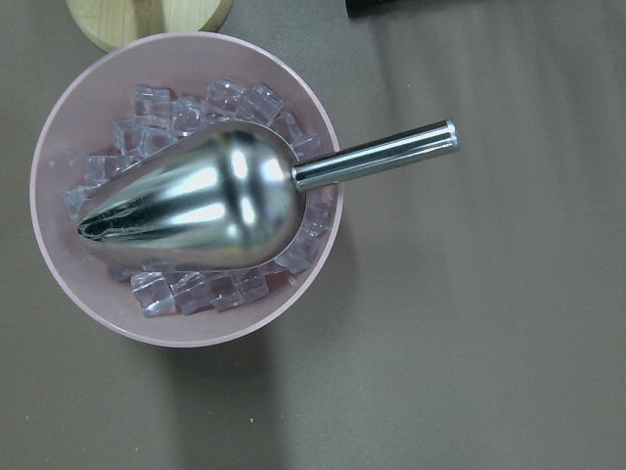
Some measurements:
Work out which of the steel scoop seen at (195, 201) and point (453, 35) is closer to the camera. Tell me briefly.
The closer one is the steel scoop seen at (195, 201).
Depth reading at point (495, 44) in centimetres? Tell me briefly.
Roughly 37.6 centimeters.
Point (353, 221) — depth in centimetres? Tell me briefly.
About 37.4 centimeters from the camera.
Let me know the depth of point (213, 400). Give it in centimetres. Tell me briefly.
It's about 37.2 centimeters away.
What depth would a depth sensor at the camera report for point (612, 79) in centimetres? Tell me briefly.
I'd say 37.0 centimeters.
